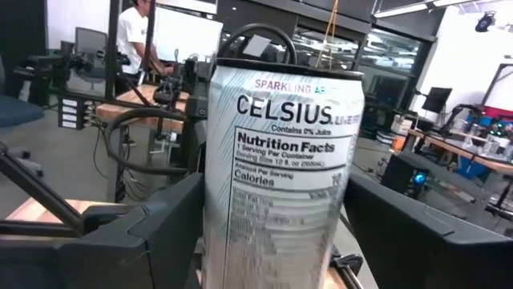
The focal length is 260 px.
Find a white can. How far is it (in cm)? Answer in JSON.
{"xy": [276, 172], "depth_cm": 7.3}
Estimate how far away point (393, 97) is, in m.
4.98
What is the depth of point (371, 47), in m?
4.81
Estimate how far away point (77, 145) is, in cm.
260.2
